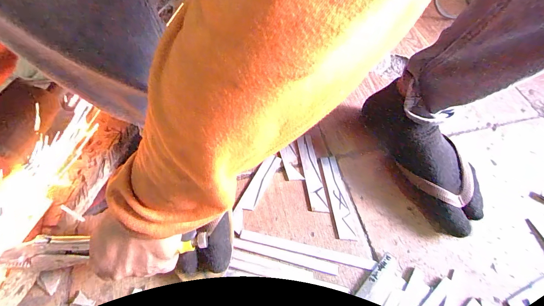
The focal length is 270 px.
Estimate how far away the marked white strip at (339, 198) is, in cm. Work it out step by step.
Endpoints: (329, 157), (348, 240)
True size: about 12.9 cm
Apparent size = sqrt((348 - 329)^2 + (240 - 157)^2) = 85 px
Depth = focal length * true size / apparent size = 270 * 12.9 / 85 = 41.0 cm
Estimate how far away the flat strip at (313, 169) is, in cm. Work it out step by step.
Endpoints: (305, 134), (321, 212)
True size: about 12.6 cm
Apparent size = sqrt((321 - 305)^2 + (212 - 134)^2) = 80 px
Depth = focal length * true size / apparent size = 270 * 12.6 / 80 = 42.5 cm
